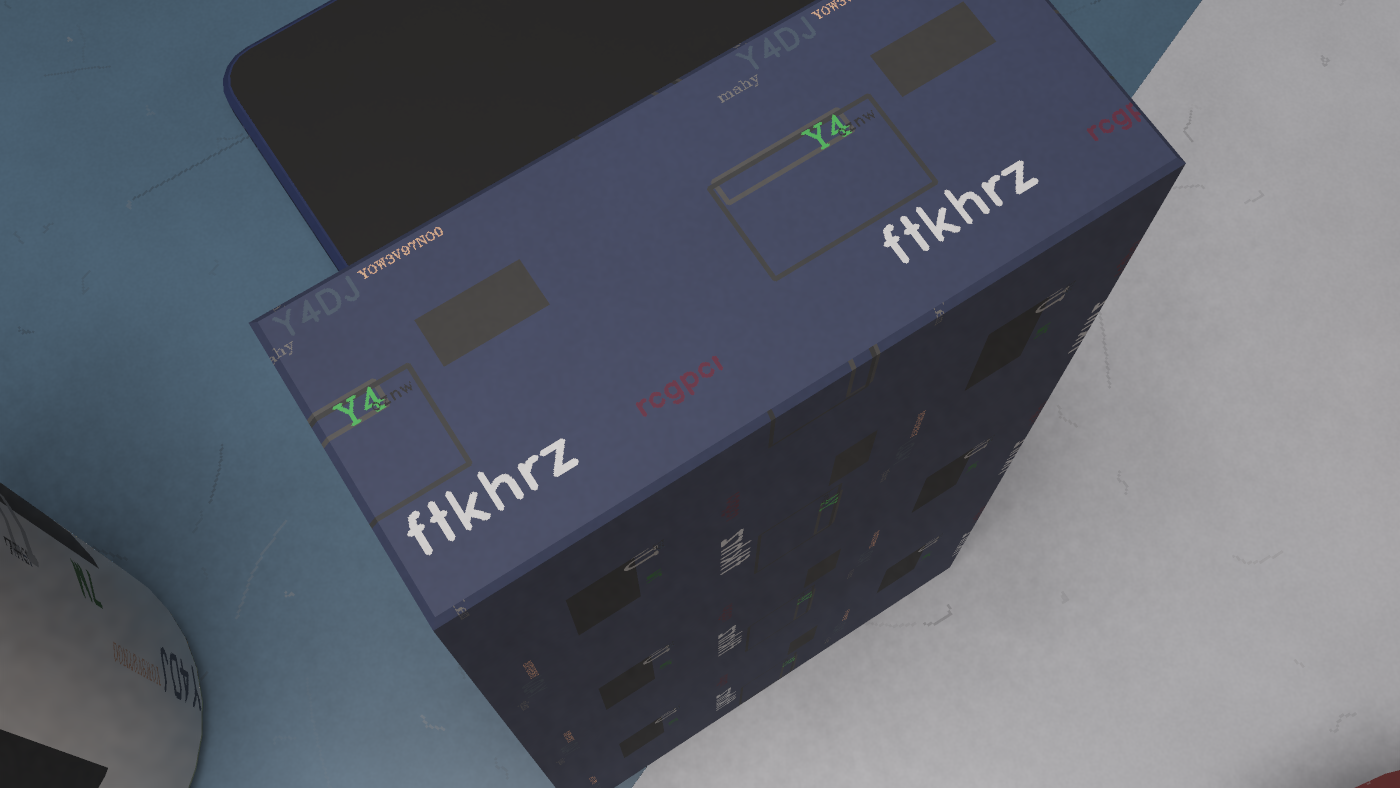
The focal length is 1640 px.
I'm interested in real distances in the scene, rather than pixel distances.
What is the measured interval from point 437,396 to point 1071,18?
254mm

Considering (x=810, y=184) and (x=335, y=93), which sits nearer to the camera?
(x=810, y=184)

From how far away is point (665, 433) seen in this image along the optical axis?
155mm

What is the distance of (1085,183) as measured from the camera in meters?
0.163

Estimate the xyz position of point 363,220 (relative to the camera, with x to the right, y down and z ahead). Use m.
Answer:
(-0.071, -0.036, 0.344)

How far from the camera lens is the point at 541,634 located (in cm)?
17.4

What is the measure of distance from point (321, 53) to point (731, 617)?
186 millimetres

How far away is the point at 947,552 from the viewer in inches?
12.02

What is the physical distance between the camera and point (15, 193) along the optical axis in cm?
35.6

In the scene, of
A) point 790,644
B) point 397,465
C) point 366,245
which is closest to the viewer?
point 397,465

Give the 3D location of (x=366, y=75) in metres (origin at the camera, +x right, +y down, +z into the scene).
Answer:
(-0.072, -0.069, 0.356)

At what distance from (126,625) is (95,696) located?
0.85 inches

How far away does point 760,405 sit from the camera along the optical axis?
15.6cm

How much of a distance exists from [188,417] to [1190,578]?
20.6 centimetres

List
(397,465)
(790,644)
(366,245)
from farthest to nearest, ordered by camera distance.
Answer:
(366,245) → (790,644) → (397,465)

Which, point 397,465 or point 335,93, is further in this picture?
point 335,93

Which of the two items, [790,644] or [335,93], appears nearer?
[790,644]

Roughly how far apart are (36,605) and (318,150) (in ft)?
0.462

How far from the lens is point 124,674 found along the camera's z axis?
27.1cm

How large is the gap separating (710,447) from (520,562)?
0.021 meters

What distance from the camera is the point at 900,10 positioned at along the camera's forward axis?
0.558 feet

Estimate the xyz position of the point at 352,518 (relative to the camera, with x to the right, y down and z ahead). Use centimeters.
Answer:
(-7.0, 2.5, 33.1)

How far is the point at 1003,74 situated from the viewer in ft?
0.550
